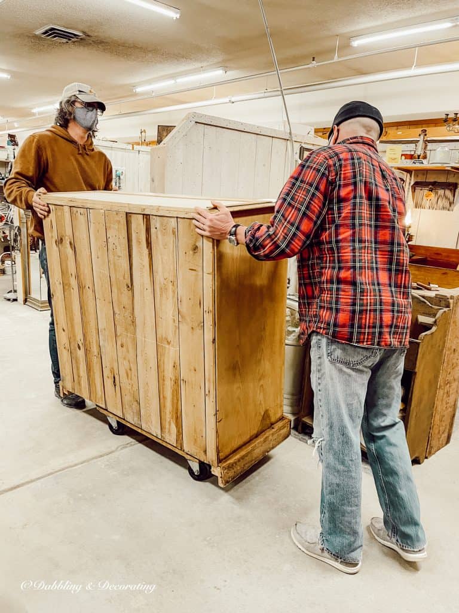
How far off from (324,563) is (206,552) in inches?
17.8

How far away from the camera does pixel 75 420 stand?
2633 millimetres

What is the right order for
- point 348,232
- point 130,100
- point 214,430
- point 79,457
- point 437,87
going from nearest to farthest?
1. point 348,232
2. point 214,430
3. point 79,457
4. point 437,87
5. point 130,100

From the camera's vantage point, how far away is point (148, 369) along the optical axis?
82.2 inches

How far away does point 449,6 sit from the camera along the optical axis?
5.37m

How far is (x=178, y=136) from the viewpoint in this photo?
271 centimetres

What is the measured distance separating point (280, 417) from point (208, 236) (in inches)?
45.3

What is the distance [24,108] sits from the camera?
49.6ft

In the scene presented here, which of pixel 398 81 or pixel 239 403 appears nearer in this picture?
pixel 239 403

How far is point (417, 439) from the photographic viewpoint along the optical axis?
2246 mm

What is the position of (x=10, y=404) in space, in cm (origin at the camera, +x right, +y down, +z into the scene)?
(-140, 63, 279)

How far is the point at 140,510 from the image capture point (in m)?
1.89

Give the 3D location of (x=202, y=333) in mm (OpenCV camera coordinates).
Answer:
(-110, 112, 1798)

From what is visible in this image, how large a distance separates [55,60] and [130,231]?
28.2 ft

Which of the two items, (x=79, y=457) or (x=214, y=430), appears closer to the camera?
(x=214, y=430)

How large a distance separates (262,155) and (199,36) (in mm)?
4602

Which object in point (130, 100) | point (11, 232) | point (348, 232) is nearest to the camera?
point (348, 232)

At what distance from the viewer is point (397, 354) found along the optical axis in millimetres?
1608

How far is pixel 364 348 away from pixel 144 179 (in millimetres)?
6641

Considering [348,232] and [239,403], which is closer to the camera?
[348,232]

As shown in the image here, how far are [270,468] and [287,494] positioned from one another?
216 millimetres

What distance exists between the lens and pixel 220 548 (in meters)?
1.70

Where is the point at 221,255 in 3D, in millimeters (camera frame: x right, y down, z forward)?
(-32, -202, 1724)
